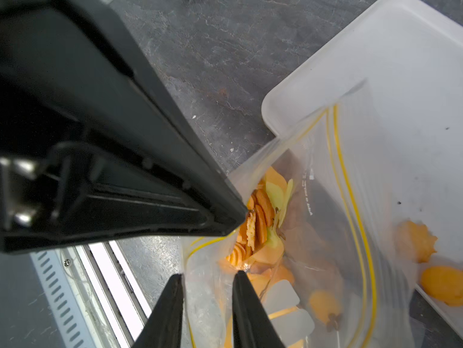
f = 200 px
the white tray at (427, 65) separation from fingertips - 399 mm
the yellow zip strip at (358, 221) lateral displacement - 187 mm right
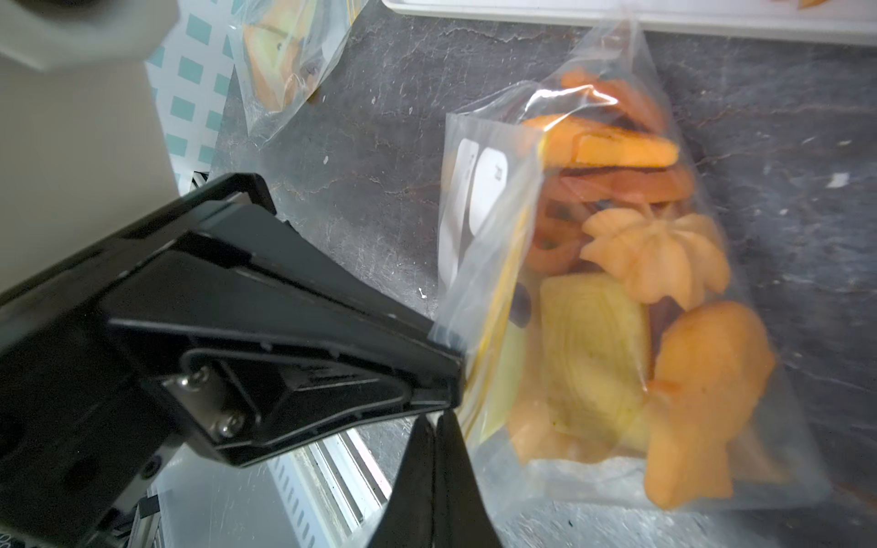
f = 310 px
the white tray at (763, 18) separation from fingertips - 178 mm
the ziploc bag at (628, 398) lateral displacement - 63 mm right
